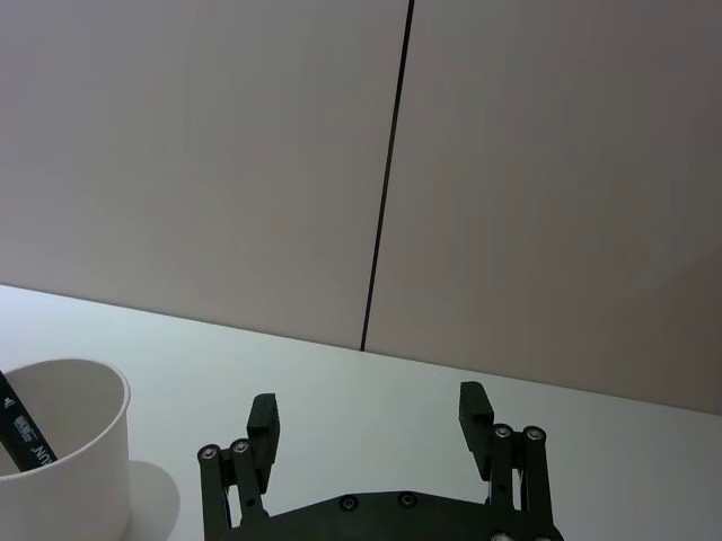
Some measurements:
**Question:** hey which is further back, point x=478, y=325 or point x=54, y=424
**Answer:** I think point x=478, y=325.

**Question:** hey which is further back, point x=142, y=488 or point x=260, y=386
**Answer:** I think point x=260, y=386.

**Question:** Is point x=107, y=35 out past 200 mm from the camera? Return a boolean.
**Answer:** true

